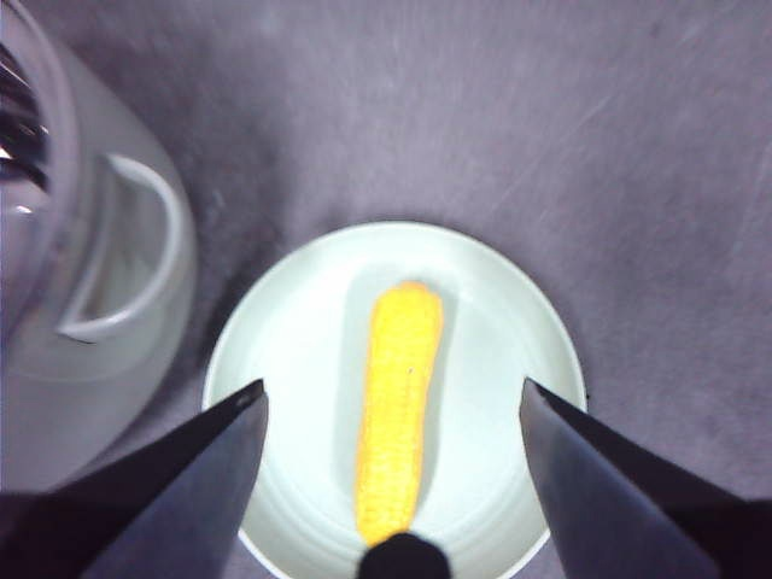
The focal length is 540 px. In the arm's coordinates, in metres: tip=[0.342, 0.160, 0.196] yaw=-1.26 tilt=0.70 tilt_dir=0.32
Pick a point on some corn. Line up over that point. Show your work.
Corn: at (405, 325)
Spot straight below the gripper: (395, 433)
Gap right in the image ≈ 0.005 m
Gap up in the image ≈ 0.053 m
Image right, in the arm's axes = (cos(yaw), sin(yaw)) = (cos(-1.26), sin(-1.26)) = (0.306, -0.952)
Image up, in the arm's axes = (-sin(yaw), cos(yaw)) = (0.952, 0.306)
Move = gap right × image right + gap up × image up = 0.005 × (0.306, -0.952) + 0.053 × (0.952, 0.306) = (0.052, 0.011) m
New position = tip + move = (0.342, 0.160) + (0.052, 0.011) = (0.394, 0.171) m
Distance to move = √(0.052² + 0.011²) = 0.053 m
Lined up before moving (within 0.02 m)? 0.053 ≥ 0.02, so no
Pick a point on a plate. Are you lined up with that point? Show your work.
Plate: at (296, 332)
Spot straight below the gripper: (395, 433)
Gap right in the image ≈ -0.058 m
Gap up in the image ≈ 0.058 m
Image right, in the arm's axes = (cos(yaw), sin(yaw)) = (cos(-1.26), sin(-1.26)) = (0.306, -0.952)
Image up, in the arm's axes = (-sin(yaw), cos(yaw)) = (0.952, 0.306)
Move = gap right × image right + gap up × image up = -0.058 × (0.306, -0.952) + 0.058 × (0.952, 0.306) = (0.037, 0.073) m
New position = tip + move = (0.342, 0.160) + (0.037, 0.073) = (0.379, 0.233) m
Distance to move = √(0.037² + 0.073²) = 0.082 m
Lined up (within 0.02 m)? 0.082 ≥ 0.02, so no
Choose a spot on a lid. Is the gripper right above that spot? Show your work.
Lid: at (22, 165)
Spot straight below the gripper: (395, 433)
Gap right in the image ≈ -0.212 m
Gap up in the image ≈ 0.144 m
Image right, in the arm's axes = (cos(yaw), sin(yaw)) = (cos(-1.26), sin(-1.26)) = (0.306, -0.952)
Image up, in the arm's axes = (-sin(yaw), cos(yaw)) = (0.952, 0.306)
Move = gap right × image right + gap up × image up = -0.212 × (0.306, -0.952) + 0.144 × (0.952, 0.306) = (0.072, 0.246) m
New position = tip + move = (0.342, 0.160) + (0.072, 0.246) = (0.414, 0.406) m
Distance to move = √(0.072² + 0.246²) = 0.256 m
Lined up (within 0.02 m)? 0.256 ≥ 0.02, so no
